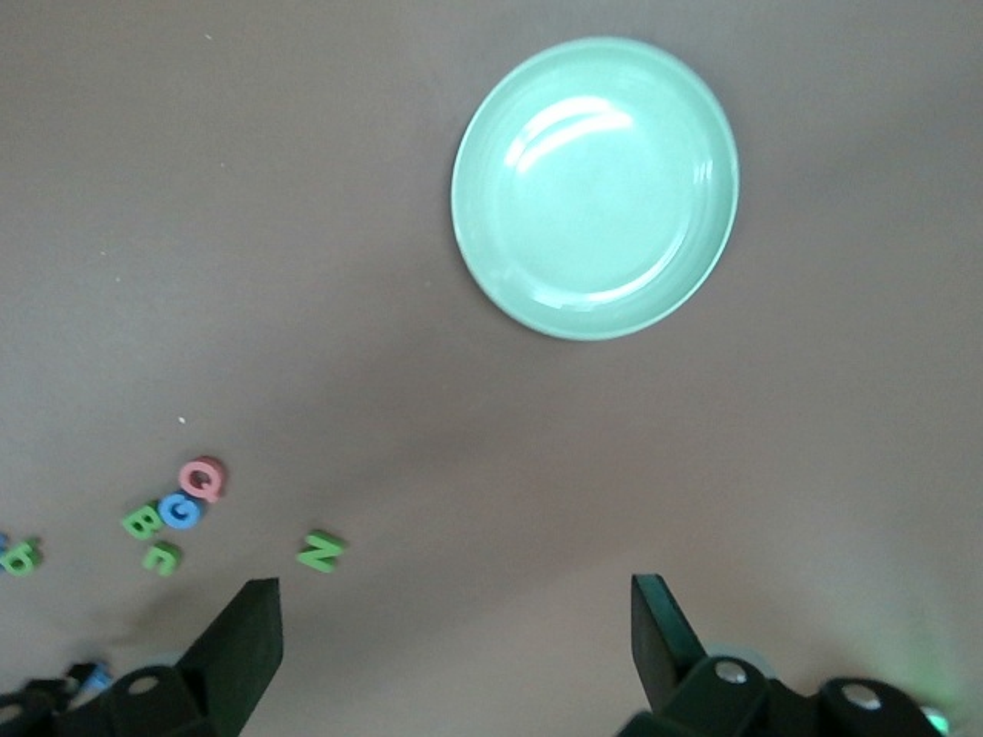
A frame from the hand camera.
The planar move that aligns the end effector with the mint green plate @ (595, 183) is 9 cm to the right and 16 cm up.
